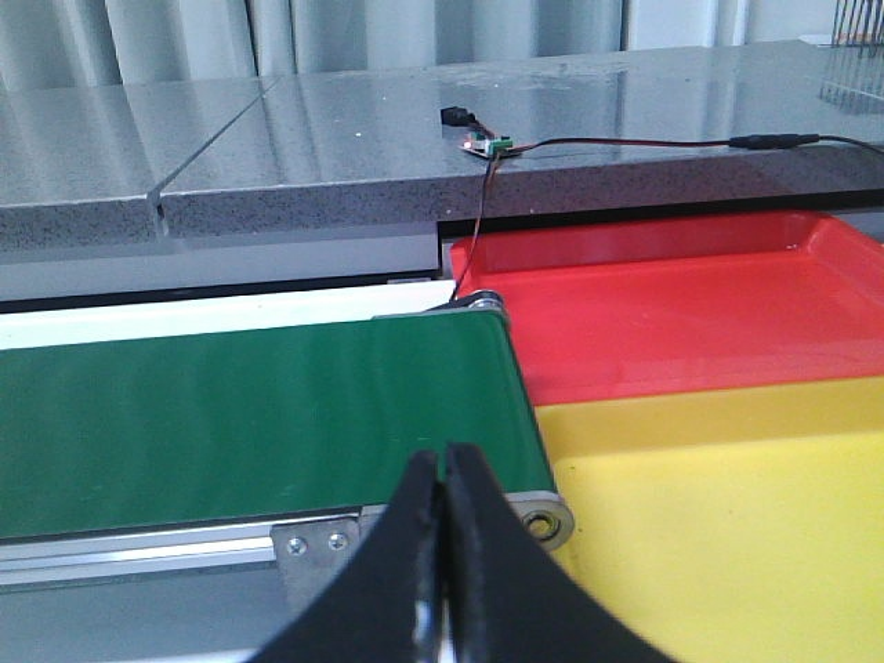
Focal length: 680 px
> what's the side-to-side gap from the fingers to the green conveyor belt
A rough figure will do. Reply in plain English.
It's 3 inches left.
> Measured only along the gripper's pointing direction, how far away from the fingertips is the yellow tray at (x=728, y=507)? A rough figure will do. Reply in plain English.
Still 7 inches.
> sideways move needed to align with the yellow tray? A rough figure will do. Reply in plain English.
5 inches right or so.
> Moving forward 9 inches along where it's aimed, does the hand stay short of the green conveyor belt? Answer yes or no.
no
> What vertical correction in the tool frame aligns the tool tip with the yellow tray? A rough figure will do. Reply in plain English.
Target offset 5 inches down.
